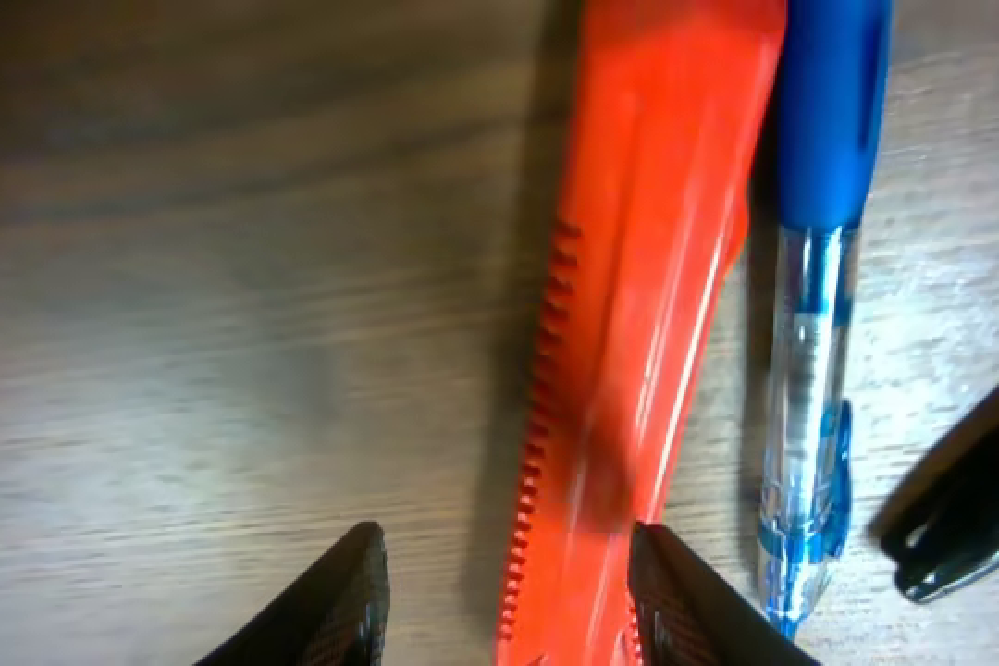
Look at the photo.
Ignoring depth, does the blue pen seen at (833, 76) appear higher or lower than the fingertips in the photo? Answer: higher
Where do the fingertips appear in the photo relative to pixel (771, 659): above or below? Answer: above
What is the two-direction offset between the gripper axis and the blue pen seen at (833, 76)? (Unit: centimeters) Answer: 3.9 to the right, then 6.9 up
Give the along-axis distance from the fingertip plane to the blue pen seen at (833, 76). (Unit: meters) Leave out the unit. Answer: 0.007
